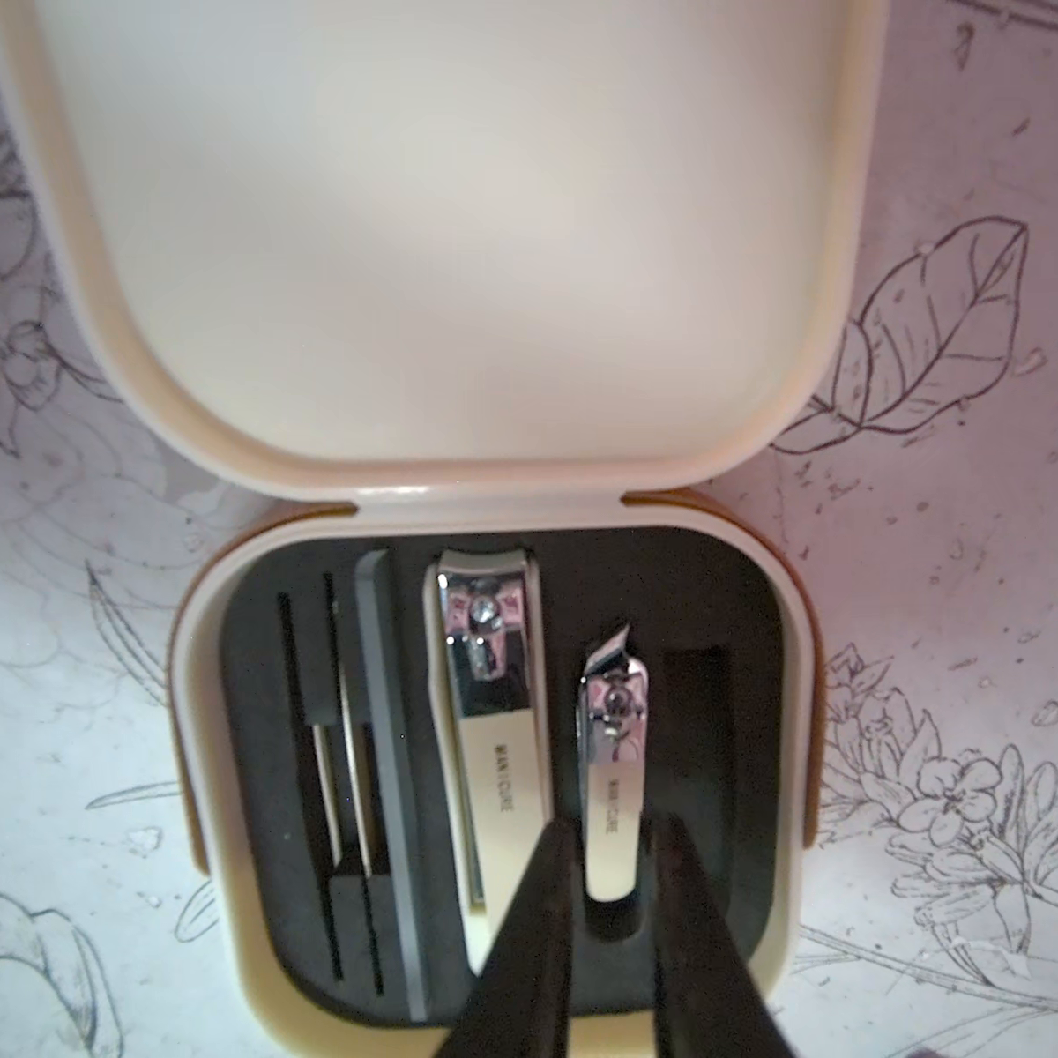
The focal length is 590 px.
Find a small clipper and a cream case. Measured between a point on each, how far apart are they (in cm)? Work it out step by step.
Small clipper: pixel (617, 677), depth ≈ 10.5 cm
Cream case: pixel (458, 251), depth ≈ 8.2 cm
Gap in the image plane ≈ 6.5 cm
Depth gap = 10.5 - 8.2 = 2.3 cm
Straight-line distance = √(gap in the image plane² + depth gap²) = √(6.5² + 2.3²) = 6.9 cm
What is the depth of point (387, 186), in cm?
7.8
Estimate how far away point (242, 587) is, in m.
0.099
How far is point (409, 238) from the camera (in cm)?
8.1
